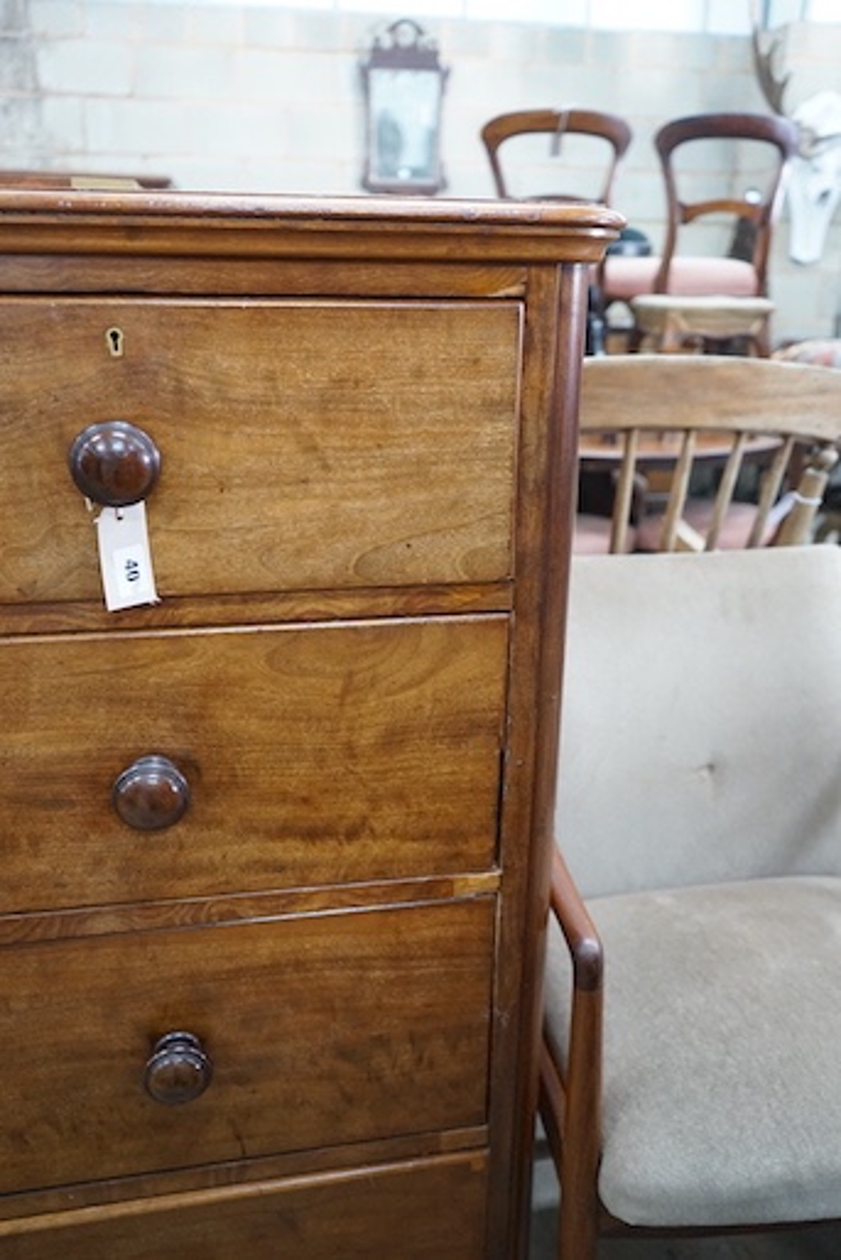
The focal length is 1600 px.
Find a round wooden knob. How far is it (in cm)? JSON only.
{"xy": [114, 464], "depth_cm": 101.6}
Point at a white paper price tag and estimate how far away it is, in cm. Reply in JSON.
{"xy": [126, 557], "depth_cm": 105.1}
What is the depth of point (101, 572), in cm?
105.4
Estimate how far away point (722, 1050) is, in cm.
125.9
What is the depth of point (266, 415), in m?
1.044
